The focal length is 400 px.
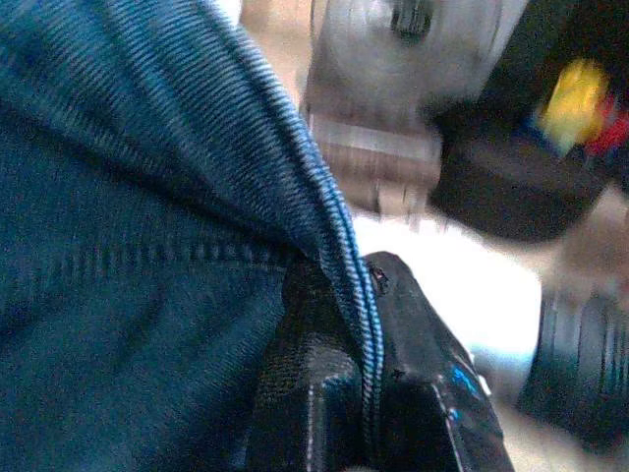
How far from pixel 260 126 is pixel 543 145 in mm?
1031

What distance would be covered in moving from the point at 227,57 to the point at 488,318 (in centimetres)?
14.0

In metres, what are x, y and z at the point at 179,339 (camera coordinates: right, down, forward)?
(-0.037, 0.028, 0.106)

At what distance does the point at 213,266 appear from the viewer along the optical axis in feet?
0.362

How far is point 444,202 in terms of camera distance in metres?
0.907

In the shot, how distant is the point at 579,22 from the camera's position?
87.4cm

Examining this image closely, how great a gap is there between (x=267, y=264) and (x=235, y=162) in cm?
3.9

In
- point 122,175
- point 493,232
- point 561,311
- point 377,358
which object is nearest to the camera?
point 377,358

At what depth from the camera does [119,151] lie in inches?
3.75

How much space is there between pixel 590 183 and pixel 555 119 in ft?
0.610

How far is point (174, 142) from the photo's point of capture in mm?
81

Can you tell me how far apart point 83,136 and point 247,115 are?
53mm

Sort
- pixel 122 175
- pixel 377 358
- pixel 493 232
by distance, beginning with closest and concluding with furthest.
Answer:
pixel 377 358
pixel 122 175
pixel 493 232

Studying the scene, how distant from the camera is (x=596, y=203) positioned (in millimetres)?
870

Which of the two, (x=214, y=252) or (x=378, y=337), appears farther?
(x=214, y=252)

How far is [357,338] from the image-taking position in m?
0.062

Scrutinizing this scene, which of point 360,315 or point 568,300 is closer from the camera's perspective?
point 360,315

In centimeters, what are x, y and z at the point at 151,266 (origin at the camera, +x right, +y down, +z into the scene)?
(-4.8, 0.9, 11.4)

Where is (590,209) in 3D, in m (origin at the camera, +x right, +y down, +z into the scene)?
(0.605, -0.058, 0.872)

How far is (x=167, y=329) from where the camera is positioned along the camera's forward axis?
108 mm

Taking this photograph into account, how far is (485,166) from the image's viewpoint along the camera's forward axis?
832 millimetres

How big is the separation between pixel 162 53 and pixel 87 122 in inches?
1.26

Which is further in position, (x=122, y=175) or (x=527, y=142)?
(x=527, y=142)
